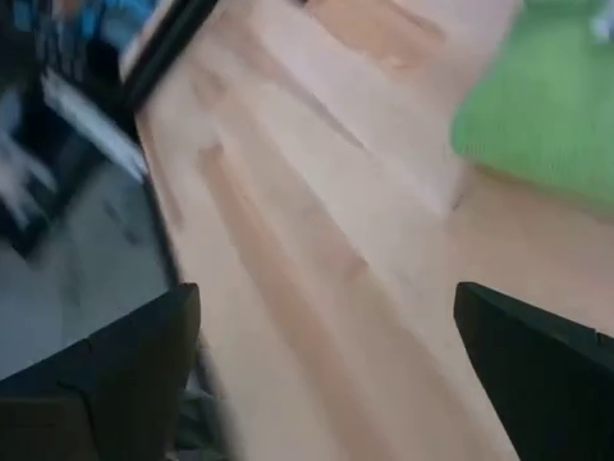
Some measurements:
(1) What is the depth value of the surface at (x=569, y=223)?
Solution: approximately 18.6 cm
(2) When you look at this picture and think about how far things are from the camera, which would you say is nearer, the surface at (x=543, y=181) or the surface at (x=351, y=355)?
Solution: the surface at (x=543, y=181)
(3) how far is it the surface at (x=569, y=223) to the surface at (x=351, y=355)
Solution: approximately 12.6 cm
